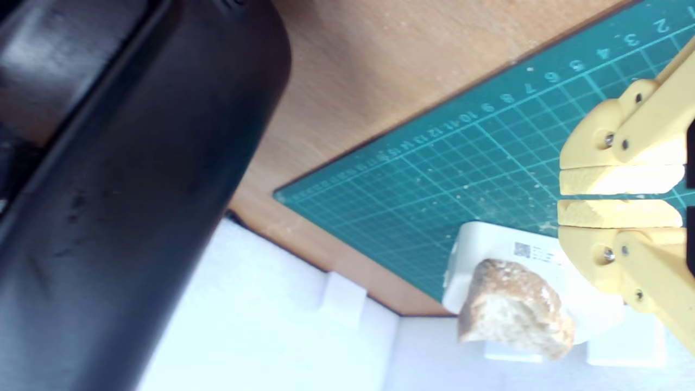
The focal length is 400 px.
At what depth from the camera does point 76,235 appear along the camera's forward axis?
0.421ft

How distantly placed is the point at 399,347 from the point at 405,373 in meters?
0.045

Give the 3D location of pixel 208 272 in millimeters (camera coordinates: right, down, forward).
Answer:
(-169, 91, 534)

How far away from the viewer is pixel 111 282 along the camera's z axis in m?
0.139

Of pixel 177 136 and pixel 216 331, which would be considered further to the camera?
pixel 216 331

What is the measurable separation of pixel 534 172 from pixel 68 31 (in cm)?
29.1

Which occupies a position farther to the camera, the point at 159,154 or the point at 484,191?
the point at 484,191

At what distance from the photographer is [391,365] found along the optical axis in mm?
673

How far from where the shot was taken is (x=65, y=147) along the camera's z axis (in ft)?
0.408

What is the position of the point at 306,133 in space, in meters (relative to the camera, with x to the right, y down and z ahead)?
(-0.026, -0.062, 0.353)

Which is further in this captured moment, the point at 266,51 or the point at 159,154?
the point at 266,51

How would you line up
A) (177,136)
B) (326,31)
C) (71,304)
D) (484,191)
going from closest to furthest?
1. (71,304)
2. (177,136)
3. (326,31)
4. (484,191)

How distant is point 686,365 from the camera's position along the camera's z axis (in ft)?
1.257

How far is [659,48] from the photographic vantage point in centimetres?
19.5

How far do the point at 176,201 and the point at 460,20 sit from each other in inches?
6.87

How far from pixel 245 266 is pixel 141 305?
0.421 m

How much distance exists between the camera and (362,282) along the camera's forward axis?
2.088 feet

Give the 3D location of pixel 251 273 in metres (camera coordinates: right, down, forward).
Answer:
(-0.120, 0.098, 0.566)

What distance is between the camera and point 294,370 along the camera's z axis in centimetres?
57.3

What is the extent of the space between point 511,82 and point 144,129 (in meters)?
0.202

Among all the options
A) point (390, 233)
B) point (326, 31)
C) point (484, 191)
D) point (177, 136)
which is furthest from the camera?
point (390, 233)

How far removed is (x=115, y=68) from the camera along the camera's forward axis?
0.138m

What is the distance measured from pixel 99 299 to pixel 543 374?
51.1cm
